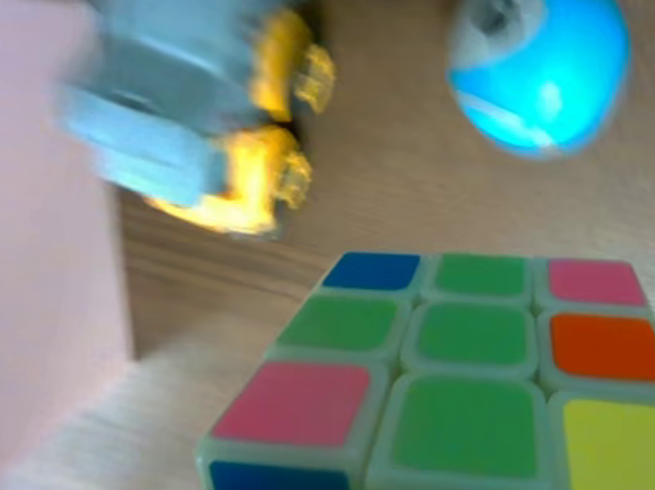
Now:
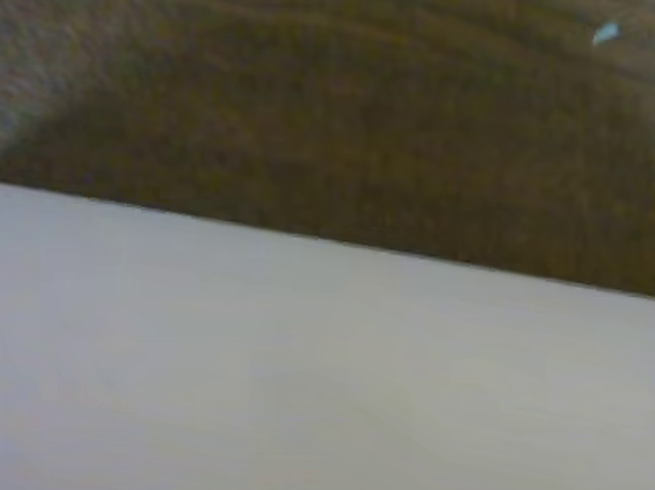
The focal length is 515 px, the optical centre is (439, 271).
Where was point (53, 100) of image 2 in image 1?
out of view
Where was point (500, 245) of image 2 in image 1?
out of view
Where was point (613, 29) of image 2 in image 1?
out of view
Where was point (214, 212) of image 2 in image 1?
out of view
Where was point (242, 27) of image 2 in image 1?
out of view
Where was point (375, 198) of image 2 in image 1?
out of view
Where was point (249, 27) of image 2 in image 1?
out of view
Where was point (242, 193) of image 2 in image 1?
out of view
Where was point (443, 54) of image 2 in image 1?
out of view
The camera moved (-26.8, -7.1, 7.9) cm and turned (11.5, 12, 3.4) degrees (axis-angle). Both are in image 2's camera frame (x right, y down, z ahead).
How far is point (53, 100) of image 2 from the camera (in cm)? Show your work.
Same point in image 1: out of view, so can't triangulate
Depth ≈ 9.9 cm
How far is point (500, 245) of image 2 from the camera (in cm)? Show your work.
Same point in image 1: out of view, so can't triangulate
Depth ≈ 11.2 cm
